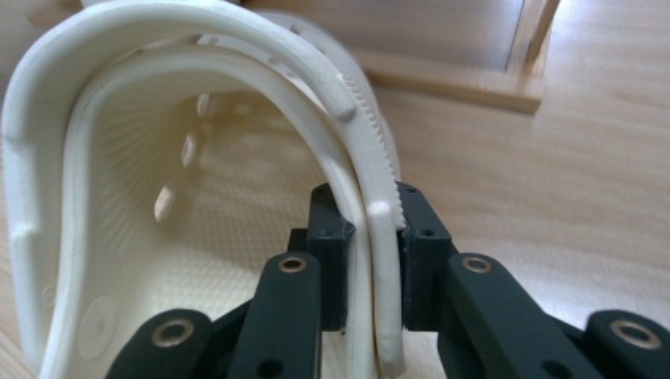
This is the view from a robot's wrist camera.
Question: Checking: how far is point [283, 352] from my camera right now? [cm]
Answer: Roughly 4.9 centimeters.

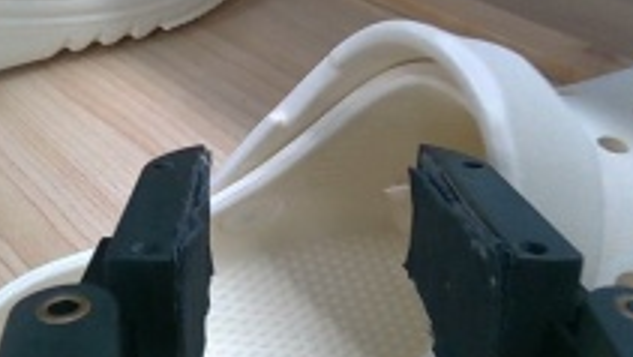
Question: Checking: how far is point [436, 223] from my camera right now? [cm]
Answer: Roughly 9.3 centimeters.

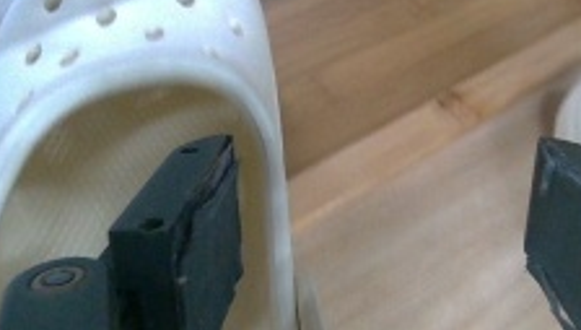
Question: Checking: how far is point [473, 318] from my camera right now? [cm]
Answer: Roughly 20.8 centimeters.

